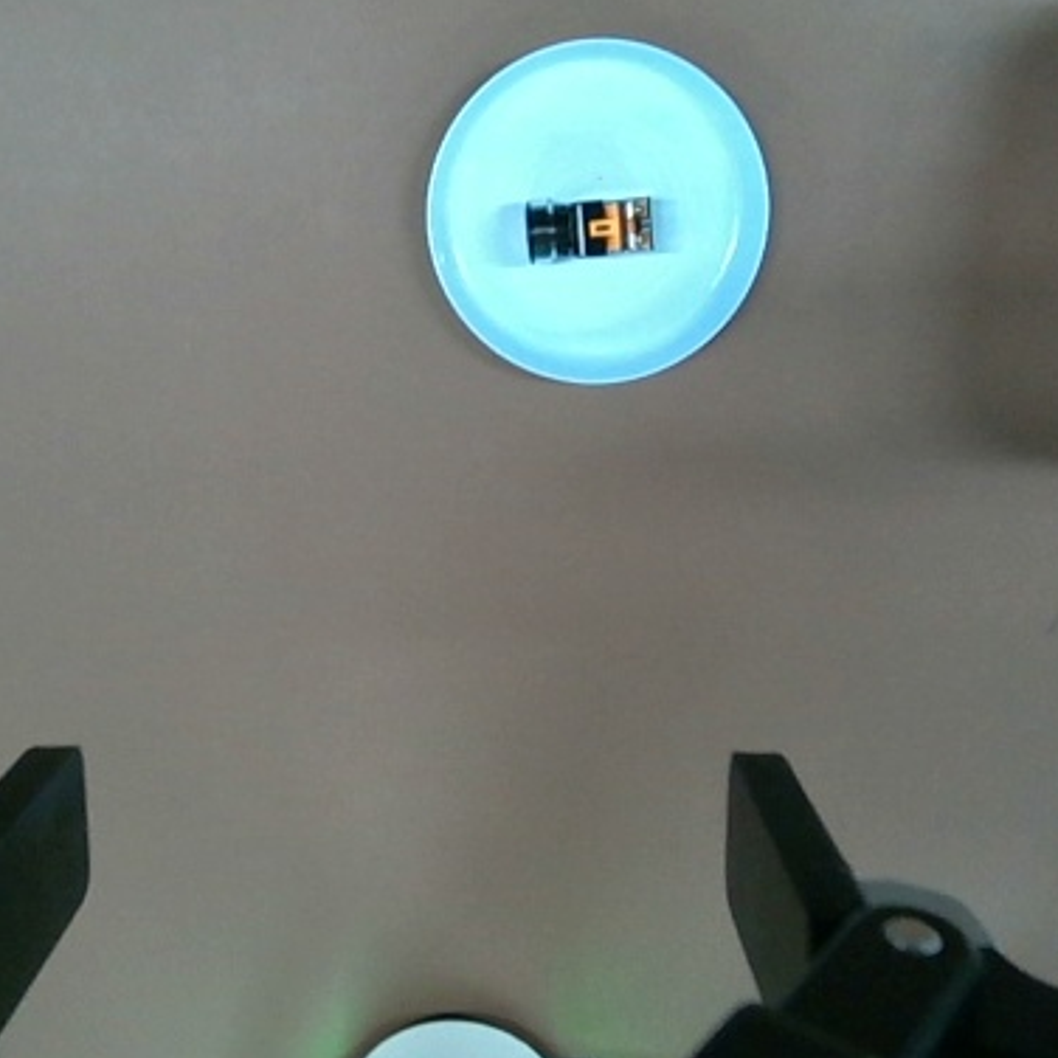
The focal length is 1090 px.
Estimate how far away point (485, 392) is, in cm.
63.3
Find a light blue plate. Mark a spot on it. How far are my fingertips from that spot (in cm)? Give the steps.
Where the fingertips would meet: pixel (407, 812), depth ~ 16.4 cm
Light blue plate: pixel (583, 119), depth ~ 59.3 cm
Forward = object depth - fingertip depth = 59.3 - 16.4 = 42.9 cm
Right of the fingertips ~ 6.9 cm
Down from the fingertips ~ -21.5 cm
Total distance = sqrt(forward**2 + right**2 + down**2) = sqrt(42.9**2 + 6.9**2 + (-21.5)**2) = 48.5 cm
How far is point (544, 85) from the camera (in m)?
0.588
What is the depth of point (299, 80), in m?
0.598
